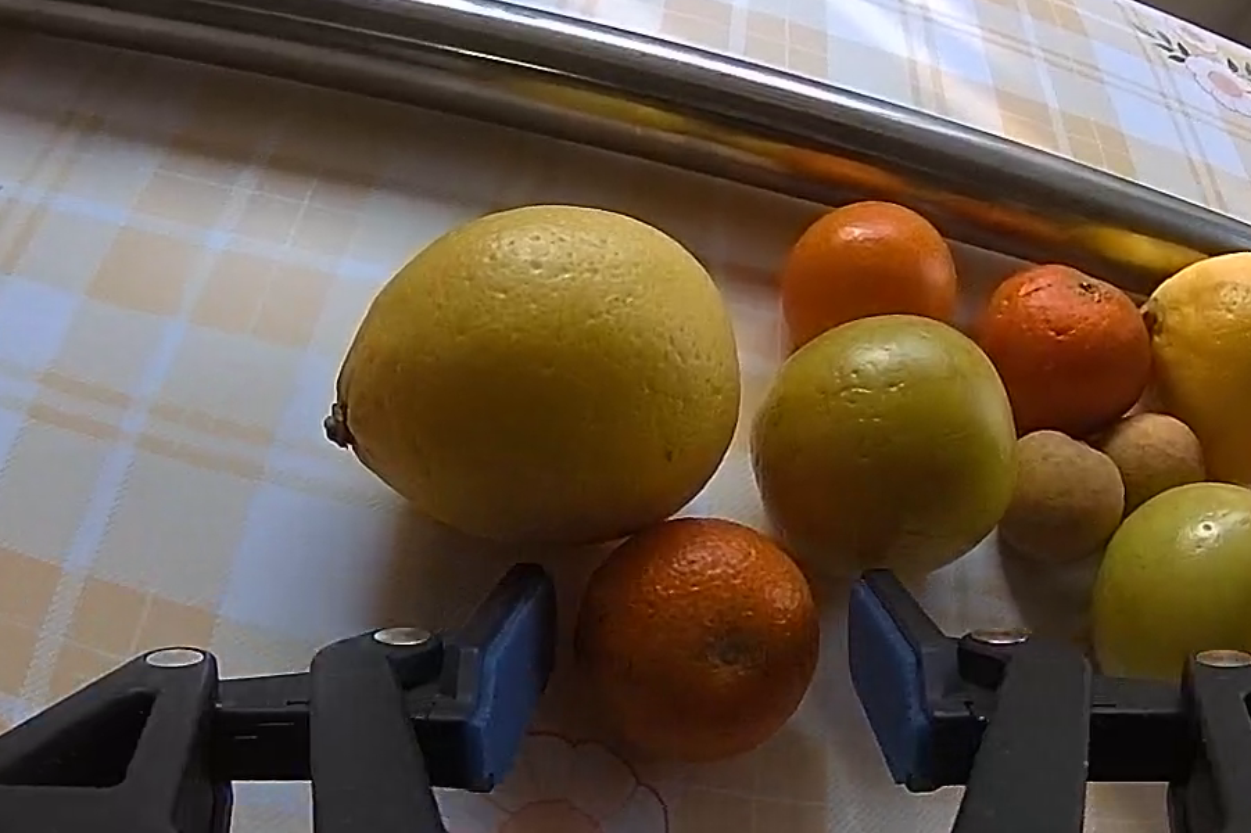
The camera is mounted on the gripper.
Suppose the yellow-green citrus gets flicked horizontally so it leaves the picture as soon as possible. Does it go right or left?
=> Right
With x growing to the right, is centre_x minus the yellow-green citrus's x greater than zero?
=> No
